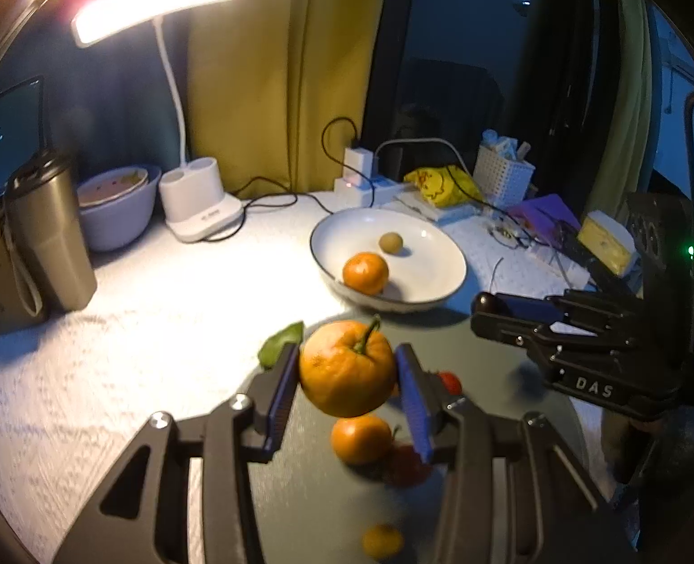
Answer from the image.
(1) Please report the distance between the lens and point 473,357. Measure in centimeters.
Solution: 22.6 cm.
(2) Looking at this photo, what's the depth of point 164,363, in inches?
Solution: 7.2 in.
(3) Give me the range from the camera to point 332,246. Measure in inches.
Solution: 12.4 in.
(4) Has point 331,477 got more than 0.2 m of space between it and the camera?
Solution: No.
